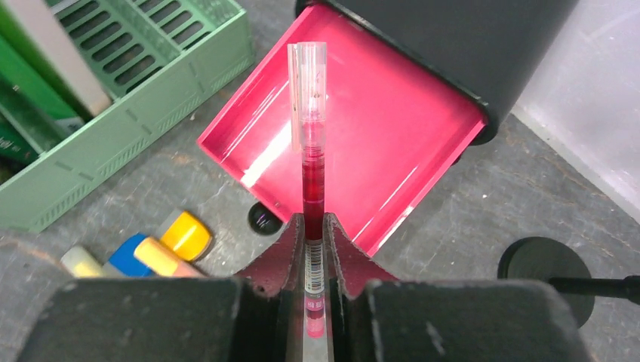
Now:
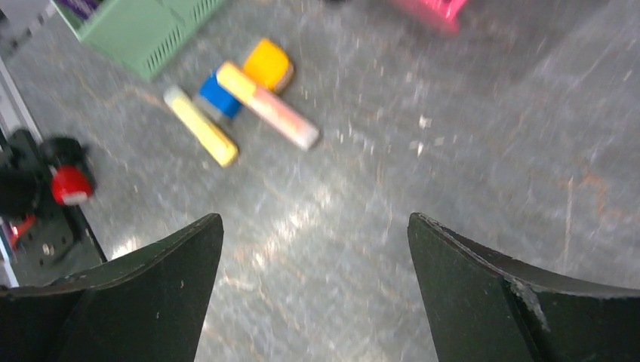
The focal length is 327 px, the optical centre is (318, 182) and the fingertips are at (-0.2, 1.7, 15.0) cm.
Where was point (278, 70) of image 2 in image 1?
[198, 244]
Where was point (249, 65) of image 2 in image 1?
[168, 237]
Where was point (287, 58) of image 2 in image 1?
[206, 228]
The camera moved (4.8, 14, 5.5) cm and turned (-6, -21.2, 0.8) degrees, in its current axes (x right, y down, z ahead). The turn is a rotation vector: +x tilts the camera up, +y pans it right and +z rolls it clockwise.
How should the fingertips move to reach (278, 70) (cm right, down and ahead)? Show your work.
In image 1: (198, 244)
Lens distortion: small
With the camera's turn undone = (198, 244) rotated by (6, 21.2, -0.8) degrees = (325, 207)
Shift in y = 207 − 70 = 137 px
Pixels from centre = 207 − 182 = 25 px
Depth = (focal length × move down − pixels from centre × move ahead) / shift = (327 × 14 − 25 × 5.5) / 137 = (4578 − 137.5) / 137 = 4440.5 / 137 = 32.4 cm
Right of the camera = (x − centre x) × depth / focal length = (278 − 318) × 32.4 / 327 = -4.0 cm
Down from the camera = (y − centre y) × depth / focal length = (70 − 182) × 32.4 / 327 = -11.1 cm
From the fingertips = (right, down, depth) − fingertips = (-4.0, -11.1, 32.4) − (-0.2, 1.7, 15.0) = (-3.8, -12.8, 17.4) cm
Between the fingers? no
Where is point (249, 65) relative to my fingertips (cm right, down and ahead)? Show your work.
In image 1: (168, 237)
Lens distortion: small
With the camera's turn undone = (168, 237) rotated by (6, 21.2, -0.8) degrees = (300, 200)
Shift in y = 200 − 65 = 135 px
Pixels from centre = 200 − 182 = 18 px
Depth = (focal length × move down − pixels from centre × move ahead) / shift = (327 × 14 − 18 × 5.5) / 135 = (4578 − 99) / 135 = 4479 / 135 = 33.2 cm
Right of the camera = (x − centre x) × depth / focal length = (249 − 318) × 33.2 / 327 = -7.0 cm
Down from the camera = (y − centre y) × depth / focal length = (65 − 182) × 33.2 / 327 = -11.9 cm
From the fingertips = (right, down, depth) − fingertips = (-7.0, -11.9, 33.2) − (-0.2, 1.7, 15.0) = (-6.8, -13.6, 18.2) cm
Between the fingers? no
